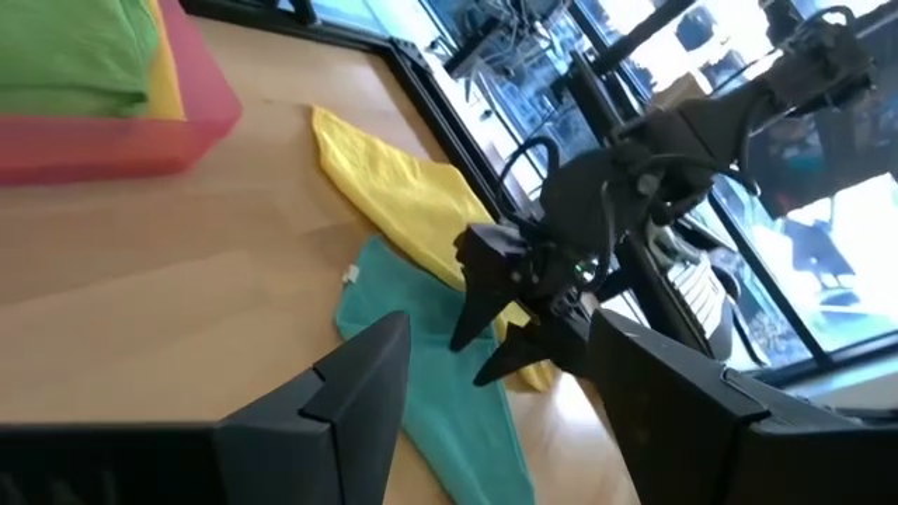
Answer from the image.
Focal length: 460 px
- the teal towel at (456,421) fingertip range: 12.2 inches
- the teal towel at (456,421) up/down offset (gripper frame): 8.4 inches down
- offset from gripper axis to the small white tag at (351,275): 4.0 inches left and 3.8 inches down
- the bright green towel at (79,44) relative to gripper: 8.6 inches left, 3.2 inches up and 7.0 inches forward
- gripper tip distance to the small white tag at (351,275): 12.2 inches
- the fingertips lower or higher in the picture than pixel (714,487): higher
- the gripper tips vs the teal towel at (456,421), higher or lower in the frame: higher
